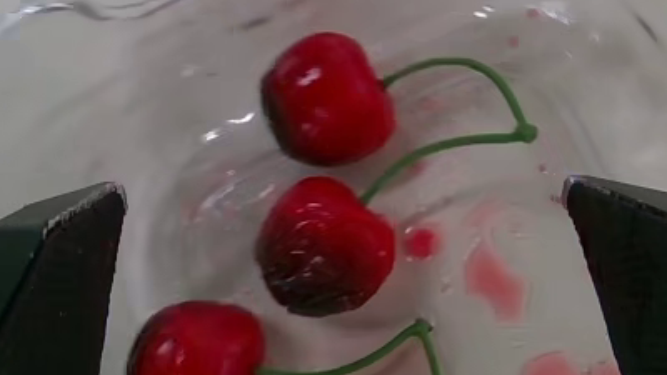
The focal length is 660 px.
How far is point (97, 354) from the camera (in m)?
0.087
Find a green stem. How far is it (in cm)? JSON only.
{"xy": [422, 329], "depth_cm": 15.3}
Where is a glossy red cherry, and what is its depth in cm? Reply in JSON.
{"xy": [329, 109], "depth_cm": 14.4}
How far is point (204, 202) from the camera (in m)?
0.174
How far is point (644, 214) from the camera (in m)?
0.080
